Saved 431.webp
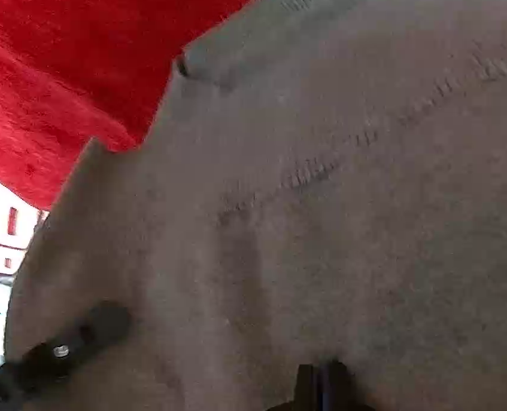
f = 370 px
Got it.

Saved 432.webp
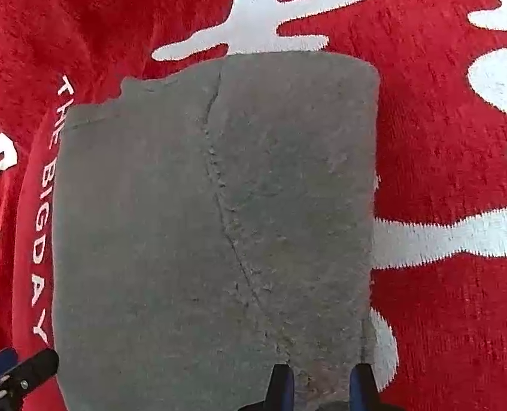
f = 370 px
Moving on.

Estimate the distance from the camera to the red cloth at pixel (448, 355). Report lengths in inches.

6 inches

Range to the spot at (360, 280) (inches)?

6 inches

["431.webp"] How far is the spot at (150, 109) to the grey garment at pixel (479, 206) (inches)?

9 inches

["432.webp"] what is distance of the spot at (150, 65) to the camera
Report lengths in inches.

12 inches

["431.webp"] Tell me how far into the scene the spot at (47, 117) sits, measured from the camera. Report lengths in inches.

11 inches

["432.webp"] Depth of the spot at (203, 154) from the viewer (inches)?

8 inches

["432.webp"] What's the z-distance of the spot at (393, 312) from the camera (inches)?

7 inches

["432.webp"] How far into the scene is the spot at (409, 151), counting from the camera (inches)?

7 inches

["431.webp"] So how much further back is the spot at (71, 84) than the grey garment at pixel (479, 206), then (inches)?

6 inches

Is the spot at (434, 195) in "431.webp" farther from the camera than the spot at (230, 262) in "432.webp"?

no

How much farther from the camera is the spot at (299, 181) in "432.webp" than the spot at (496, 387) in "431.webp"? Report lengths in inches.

4 inches

